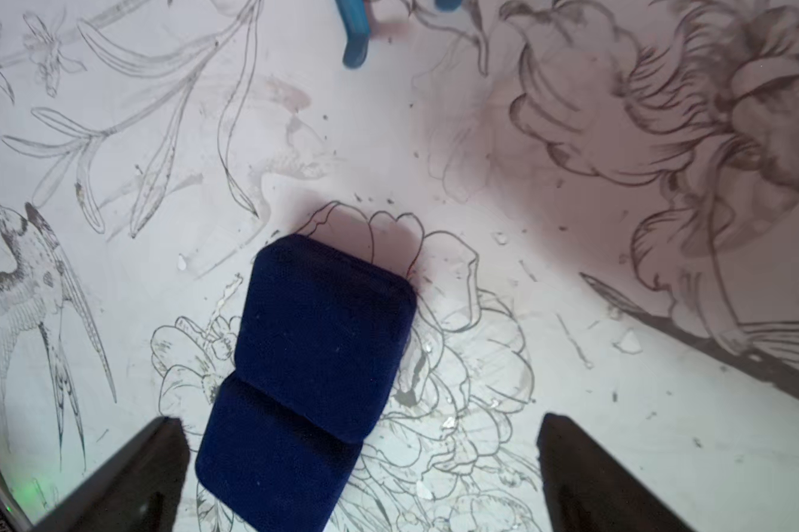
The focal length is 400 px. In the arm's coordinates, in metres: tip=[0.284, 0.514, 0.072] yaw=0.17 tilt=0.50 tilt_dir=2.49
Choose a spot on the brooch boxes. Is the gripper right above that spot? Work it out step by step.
Brooch boxes: at (324, 339)
Where the gripper would land: (404, 366)
Offset right in the picture ≈ -0.025 m
Offset up in the picture ≈ 0.007 m
Picture right, in the arm's axes = (cos(yaw), sin(yaw)) = (cos(0.17), sin(0.17)) = (0.986, 0.169)
Picture up, in the arm's axes = (-sin(yaw), cos(yaw)) = (-0.169, 0.986)
Move = offset right * picture right + offset up * picture up = -0.025 * (0.986, 0.169) + 0.007 * (-0.169, 0.986) = (-0.026, 0.003) m
Goal = tip + move = (0.284, 0.514) + (-0.026, 0.003) = (0.258, 0.517) m
Distance to move = sqrt((-0.026)^2 + 0.003^2) = 0.026 m
Lined up (within 0.02 m)? 0.026 >= 0.02, so no
